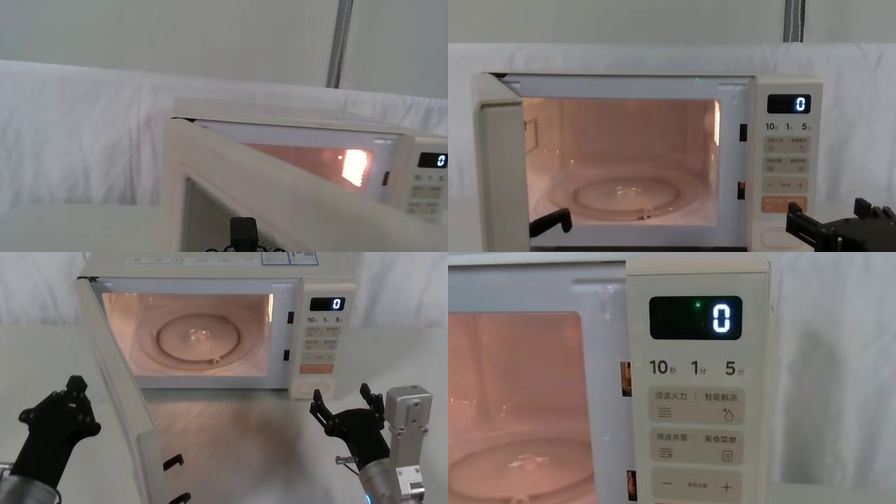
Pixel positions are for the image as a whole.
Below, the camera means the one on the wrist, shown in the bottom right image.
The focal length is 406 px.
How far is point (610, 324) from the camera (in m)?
0.237
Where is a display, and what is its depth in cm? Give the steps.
Location: (696, 319)
Edges: (649, 318), (741, 318)
Size in the image = 741 − 649 = 92 px
Physical size ≈ 5.2 cm
Distance from the camera = focal length × physical size / size in the image = 406 × 5.2 / 92 = 22.9 cm
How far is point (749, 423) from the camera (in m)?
0.241
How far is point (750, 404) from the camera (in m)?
0.238
